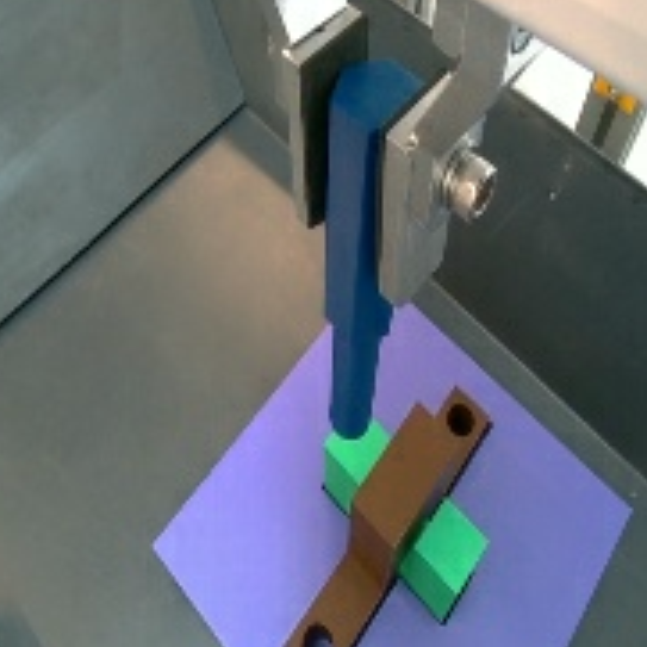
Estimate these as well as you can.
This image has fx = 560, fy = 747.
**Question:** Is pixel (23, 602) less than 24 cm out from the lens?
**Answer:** no

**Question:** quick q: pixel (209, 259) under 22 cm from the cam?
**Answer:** no

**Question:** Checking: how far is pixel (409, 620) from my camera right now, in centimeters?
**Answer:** 34.5 cm

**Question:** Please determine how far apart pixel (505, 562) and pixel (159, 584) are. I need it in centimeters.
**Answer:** 24.8 cm

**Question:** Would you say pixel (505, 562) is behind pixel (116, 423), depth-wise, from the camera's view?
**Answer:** no

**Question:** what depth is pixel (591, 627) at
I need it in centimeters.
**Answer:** 39.1 cm

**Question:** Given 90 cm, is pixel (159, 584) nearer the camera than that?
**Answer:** yes

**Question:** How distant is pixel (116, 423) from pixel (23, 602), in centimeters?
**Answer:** 11.8 cm

